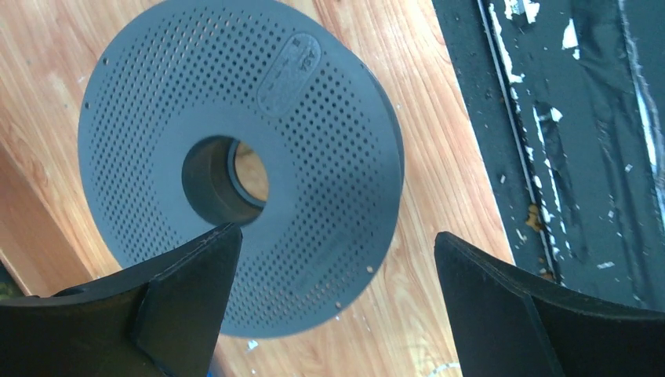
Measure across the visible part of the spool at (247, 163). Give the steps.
Physical span ≈ 19.4 cm
Opposite edges: (97, 64), (385, 254)
Span in the image = √((385 - 97)² + (254 - 64)²) = 345 px
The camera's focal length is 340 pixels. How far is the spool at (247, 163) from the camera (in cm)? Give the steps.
Depth = focal length · physical span / span in the image = 340 · 19.4 / 345 = 19.1 cm
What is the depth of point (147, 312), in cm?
7.8
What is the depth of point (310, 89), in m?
0.169
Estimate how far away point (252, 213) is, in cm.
22.5
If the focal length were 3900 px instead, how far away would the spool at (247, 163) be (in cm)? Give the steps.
Depth = focal length · physical span / span in the image = 3900 · 19.4 / 345 = 219.3 cm
